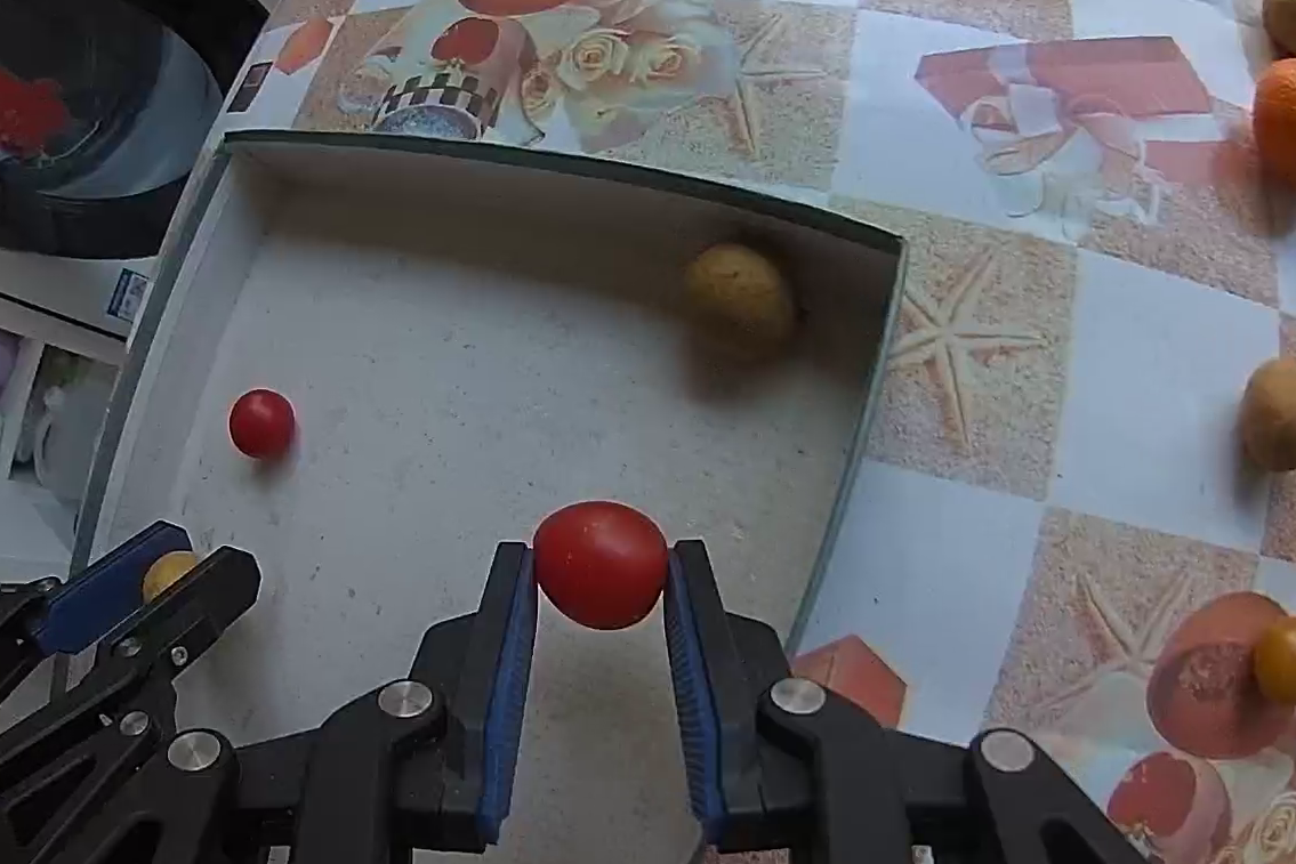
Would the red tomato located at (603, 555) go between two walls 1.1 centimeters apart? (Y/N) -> N.
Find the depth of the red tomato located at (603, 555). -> 10.9 centimeters.
